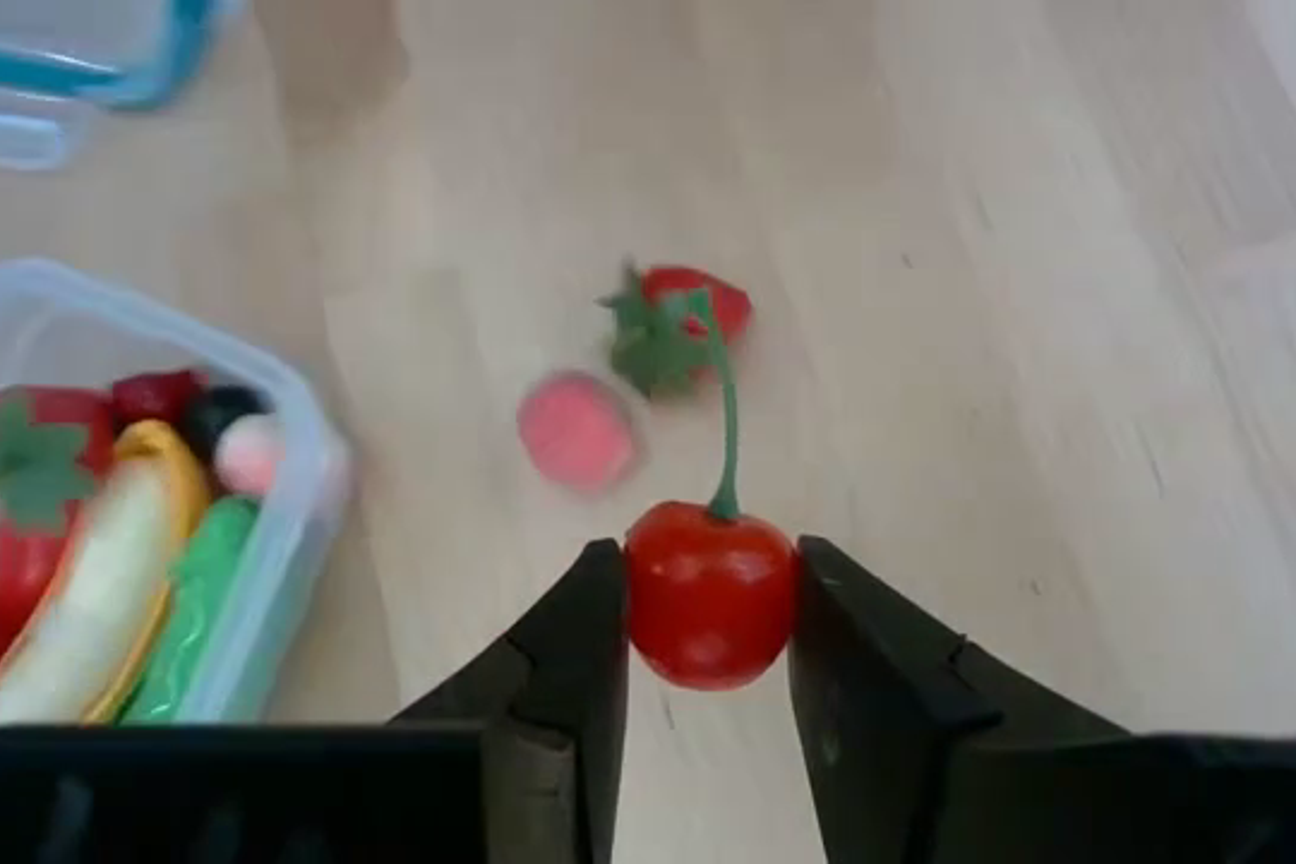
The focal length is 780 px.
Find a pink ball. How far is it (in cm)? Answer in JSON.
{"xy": [579, 433], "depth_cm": 20.4}
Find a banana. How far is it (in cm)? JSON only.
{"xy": [92, 591], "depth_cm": 21.2}
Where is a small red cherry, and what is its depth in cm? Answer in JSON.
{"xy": [709, 596], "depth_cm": 9.3}
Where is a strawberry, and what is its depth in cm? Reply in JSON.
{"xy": [678, 313], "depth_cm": 19.9}
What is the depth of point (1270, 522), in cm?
19.2
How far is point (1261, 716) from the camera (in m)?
0.187
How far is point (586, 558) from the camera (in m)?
0.097
